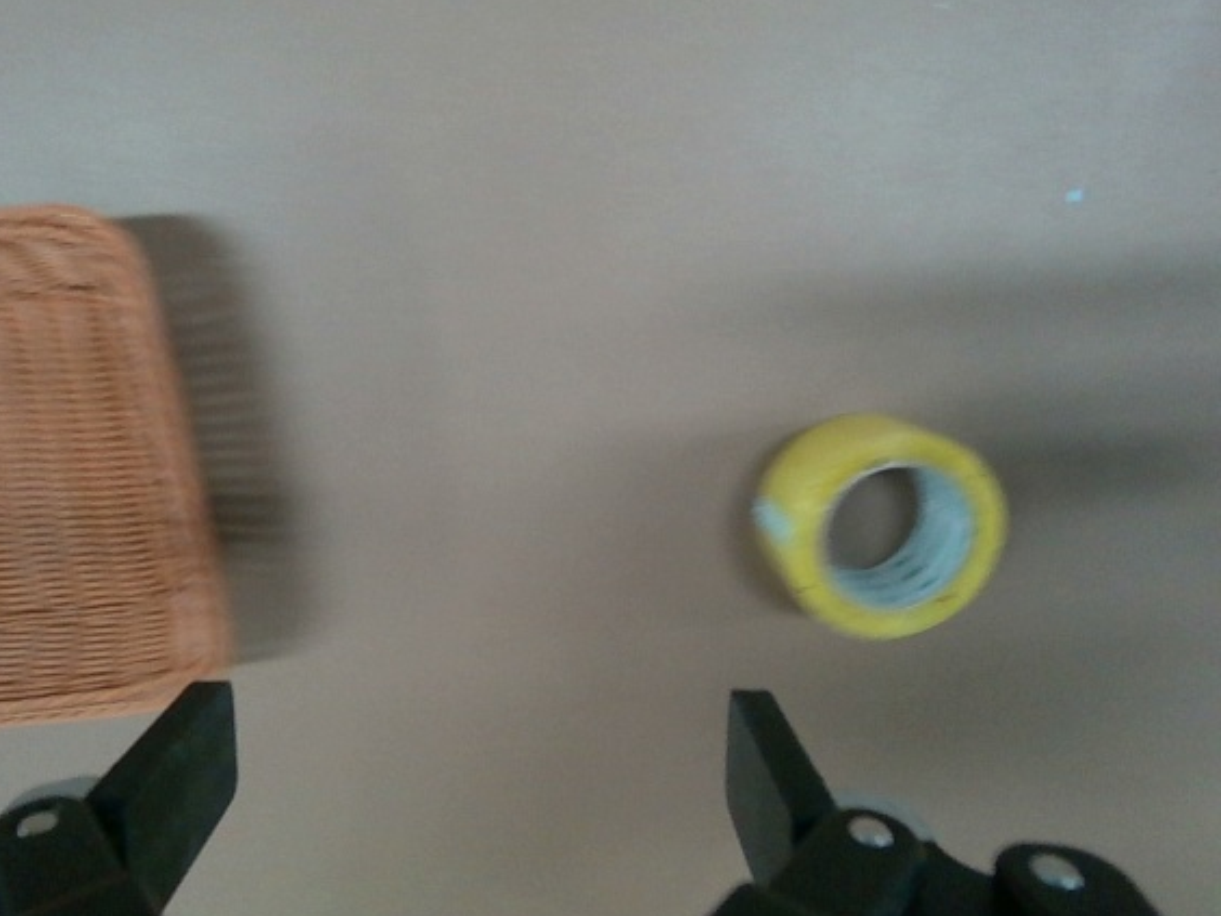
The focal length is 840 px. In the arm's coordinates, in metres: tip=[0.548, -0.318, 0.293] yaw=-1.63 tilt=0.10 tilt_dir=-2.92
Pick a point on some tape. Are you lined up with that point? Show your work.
Tape: at (901, 596)
Where the gripper would land: (500, 432)
Error right in the image ≈ 0.207 m
Error up in the image ≈ -0.085 m
Image right, in the arm's axes = (cos(yaw), sin(yaw)) = (cos(-1.63), sin(-1.63)) = (-0.059, -0.998)
Image up, in the arm's axes = (-sin(yaw), cos(yaw)) = (0.998, -0.059)
Move = error right * image right + error up * image up = 0.207 * (-0.059, -0.998) + (-0.085) * (0.998, -0.059) = (-0.097, -0.202) m
Target = tip + move = (0.548, -0.318) + (-0.097, -0.202) = (0.451, -0.520) m
Distance to move = sqrt((-0.097)^2 + (-0.202)^2) = 0.224 m
Lined up (within 0.02 m)? 0.224 >= 0.02, so no
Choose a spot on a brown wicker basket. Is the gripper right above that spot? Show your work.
Brown wicker basket: at (31, 574)
Where the gripper would land: (500, 432)
Error right in the image ≈ -0.261 m
Error up in the image ≈ -0.075 m
Image right, in the arm's axes = (cos(yaw), sin(yaw)) = (cos(-1.63), sin(-1.63)) = (-0.059, -0.998)
Image up, in the arm's axes = (-sin(yaw), cos(yaw)) = (0.998, -0.059)
Move = error right * image right + error up * image up = -0.261 * (-0.059, -0.998) + (-0.075) * (0.998, -0.059) = (-0.059, 0.265) m
Target = tip + move = (0.548, -0.318) + (-0.059, 0.265) = (0.489, -0.053) m
Distance to move = sqrt((-0.059)^2 + 0.265^2) = 0.271 m
Lined up (within 0.02 m)? 0.271 >= 0.02, so no
